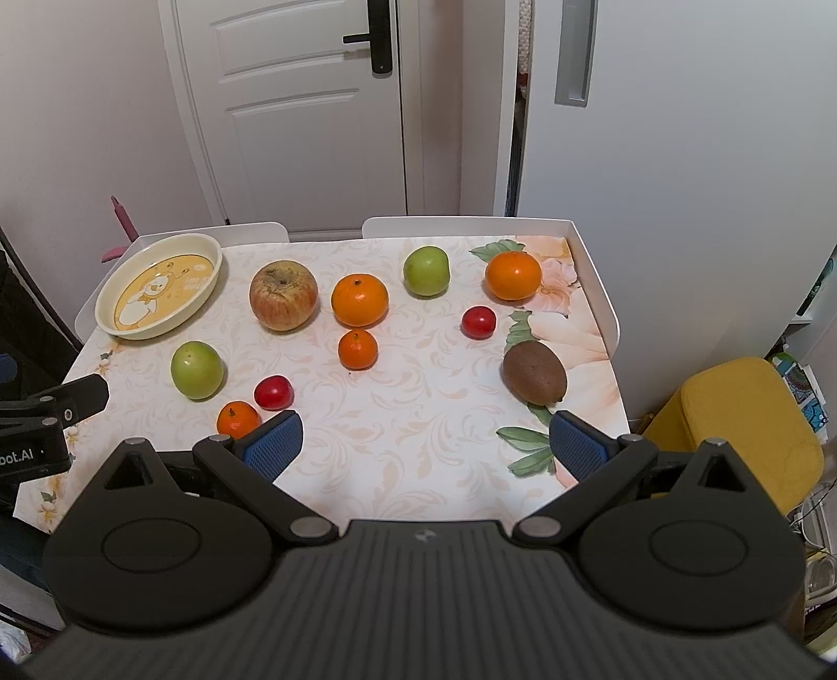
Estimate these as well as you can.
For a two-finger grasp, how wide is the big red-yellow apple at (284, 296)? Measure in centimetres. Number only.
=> 7.2
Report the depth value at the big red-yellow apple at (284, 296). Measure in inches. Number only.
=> 14.4
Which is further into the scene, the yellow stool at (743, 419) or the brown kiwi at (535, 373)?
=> yellow stool
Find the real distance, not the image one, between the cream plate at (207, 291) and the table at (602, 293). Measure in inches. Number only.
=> 17.9
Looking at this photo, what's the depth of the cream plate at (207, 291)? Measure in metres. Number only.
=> 0.420
